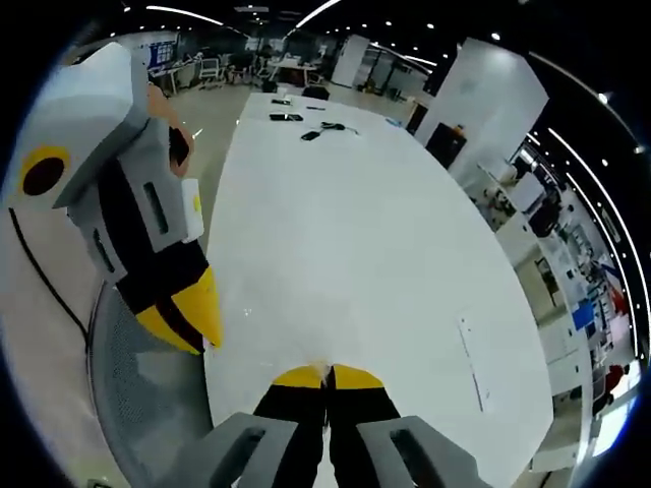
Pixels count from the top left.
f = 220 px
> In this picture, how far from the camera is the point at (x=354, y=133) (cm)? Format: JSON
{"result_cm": 94.8}
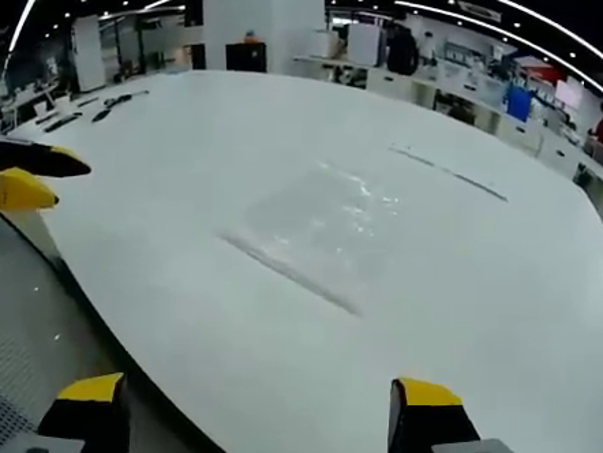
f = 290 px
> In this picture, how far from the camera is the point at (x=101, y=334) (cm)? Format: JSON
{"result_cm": 19.6}
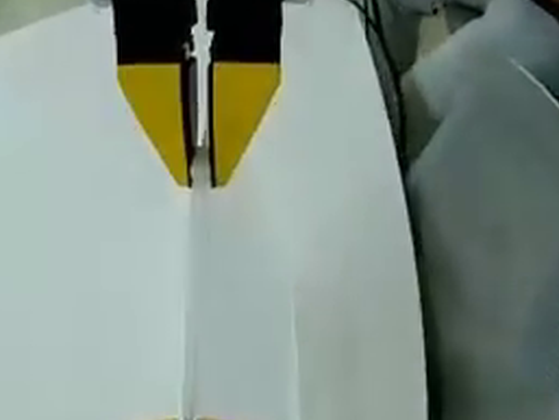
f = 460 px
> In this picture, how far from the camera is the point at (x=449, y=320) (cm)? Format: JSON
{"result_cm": 36.6}
